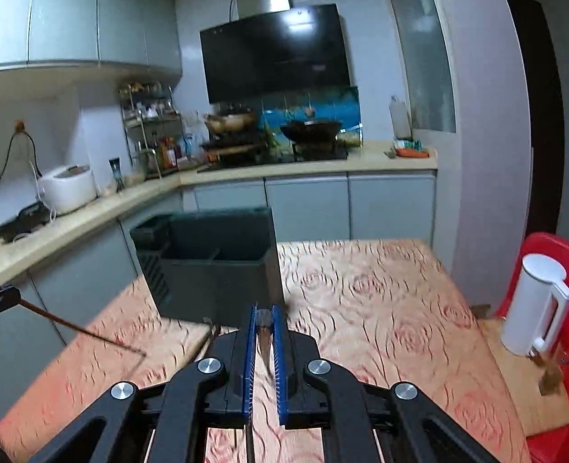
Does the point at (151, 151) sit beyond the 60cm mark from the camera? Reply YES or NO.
YES.
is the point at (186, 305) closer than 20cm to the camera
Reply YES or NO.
NO.
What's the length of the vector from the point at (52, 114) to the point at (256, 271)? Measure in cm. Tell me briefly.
It comes to 159.1cm.
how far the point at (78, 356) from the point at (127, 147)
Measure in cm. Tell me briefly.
About 139.0cm apart.
